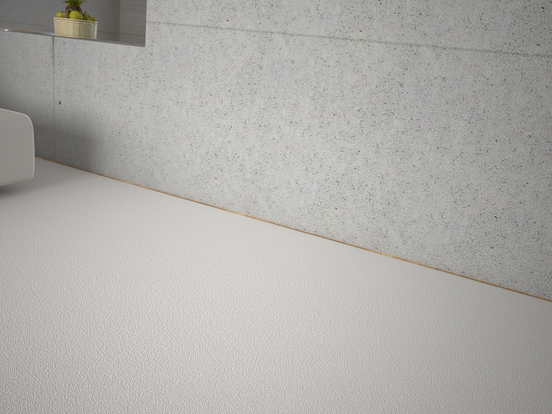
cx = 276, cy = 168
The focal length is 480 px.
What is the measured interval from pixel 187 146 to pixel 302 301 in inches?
61.7

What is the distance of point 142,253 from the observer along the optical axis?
246 cm

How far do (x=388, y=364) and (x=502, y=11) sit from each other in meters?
1.72

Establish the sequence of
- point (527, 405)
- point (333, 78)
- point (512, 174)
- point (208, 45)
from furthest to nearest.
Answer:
point (208, 45) > point (333, 78) > point (512, 174) > point (527, 405)

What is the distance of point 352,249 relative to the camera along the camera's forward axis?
9.17 feet

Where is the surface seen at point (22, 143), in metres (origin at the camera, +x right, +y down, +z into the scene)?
(-1.61, -0.16, 3.03)

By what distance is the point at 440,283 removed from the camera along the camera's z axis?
97.4 inches

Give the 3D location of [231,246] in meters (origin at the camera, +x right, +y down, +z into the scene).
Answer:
(-0.25, 0.43, 2.67)

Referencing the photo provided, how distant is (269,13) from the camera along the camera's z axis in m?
2.86

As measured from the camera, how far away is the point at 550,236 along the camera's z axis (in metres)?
2.37

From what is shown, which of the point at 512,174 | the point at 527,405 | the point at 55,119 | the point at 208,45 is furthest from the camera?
the point at 55,119

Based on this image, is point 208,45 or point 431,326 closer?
point 431,326

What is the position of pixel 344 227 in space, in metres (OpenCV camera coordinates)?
(0.41, 0.35, 2.87)

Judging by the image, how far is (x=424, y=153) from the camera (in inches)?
102

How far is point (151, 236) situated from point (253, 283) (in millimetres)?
748

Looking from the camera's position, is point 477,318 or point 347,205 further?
point 347,205

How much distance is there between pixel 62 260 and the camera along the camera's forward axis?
230cm

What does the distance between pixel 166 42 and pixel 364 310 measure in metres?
2.19

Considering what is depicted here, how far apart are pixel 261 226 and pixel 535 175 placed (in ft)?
5.11

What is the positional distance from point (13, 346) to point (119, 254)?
31.5 inches

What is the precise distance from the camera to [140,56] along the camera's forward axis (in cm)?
337

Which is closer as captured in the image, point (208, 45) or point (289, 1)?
point (289, 1)

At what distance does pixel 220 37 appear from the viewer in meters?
3.05
